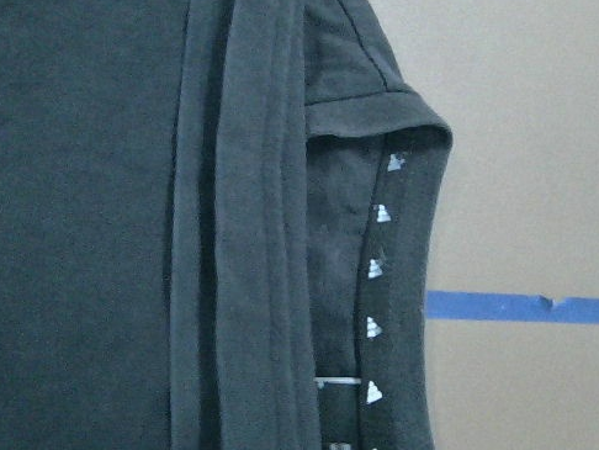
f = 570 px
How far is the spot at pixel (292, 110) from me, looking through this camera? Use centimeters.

Maybe 19.3 cm.

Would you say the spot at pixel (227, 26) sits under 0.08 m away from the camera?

No

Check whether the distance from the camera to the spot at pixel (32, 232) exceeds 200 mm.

No

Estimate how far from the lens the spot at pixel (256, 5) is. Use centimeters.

20.2 cm from the camera.

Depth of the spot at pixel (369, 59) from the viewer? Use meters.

Around 0.210 m.

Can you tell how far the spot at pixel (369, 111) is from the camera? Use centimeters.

Looks like 20.3 cm.

